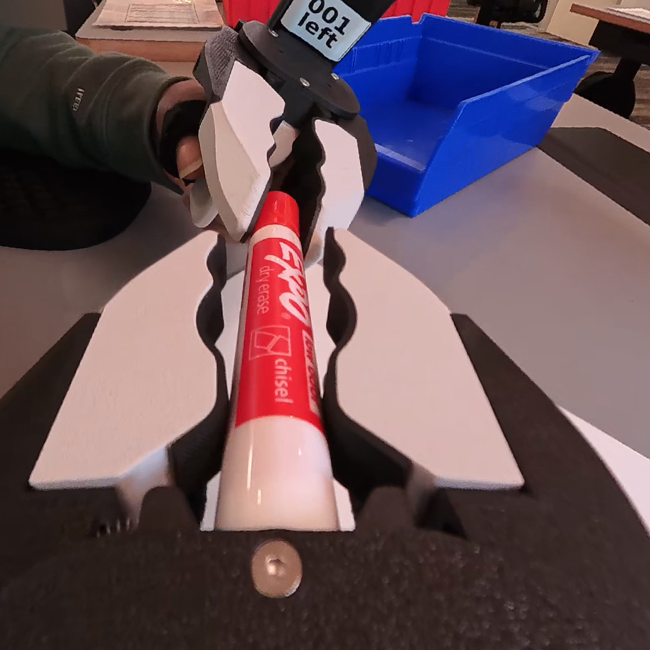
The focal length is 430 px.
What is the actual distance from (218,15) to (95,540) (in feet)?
2.943

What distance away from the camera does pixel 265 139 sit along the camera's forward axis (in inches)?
6.00

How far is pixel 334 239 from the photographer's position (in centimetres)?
11.9

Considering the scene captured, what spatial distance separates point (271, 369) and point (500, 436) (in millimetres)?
38

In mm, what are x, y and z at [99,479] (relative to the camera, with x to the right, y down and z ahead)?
(-33, 22, 63)

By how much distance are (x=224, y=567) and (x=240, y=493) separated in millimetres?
11

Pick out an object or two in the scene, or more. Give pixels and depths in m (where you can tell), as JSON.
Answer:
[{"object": "dry-erase marker", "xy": [277, 357], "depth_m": 0.081}, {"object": "grey tabletop", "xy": [543, 306], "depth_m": 0.310}, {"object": "open blue bin", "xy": [459, 105]}]

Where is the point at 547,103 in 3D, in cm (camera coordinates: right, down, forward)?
(21.6, -22.0, 42.8)

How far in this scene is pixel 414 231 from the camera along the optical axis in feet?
1.164

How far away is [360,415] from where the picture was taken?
7.5cm

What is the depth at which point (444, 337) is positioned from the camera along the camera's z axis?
0.302 ft

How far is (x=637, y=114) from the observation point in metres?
3.027

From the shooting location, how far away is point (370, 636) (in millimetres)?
50

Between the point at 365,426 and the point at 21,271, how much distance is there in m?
0.284

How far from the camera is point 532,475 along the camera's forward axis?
7.1 centimetres
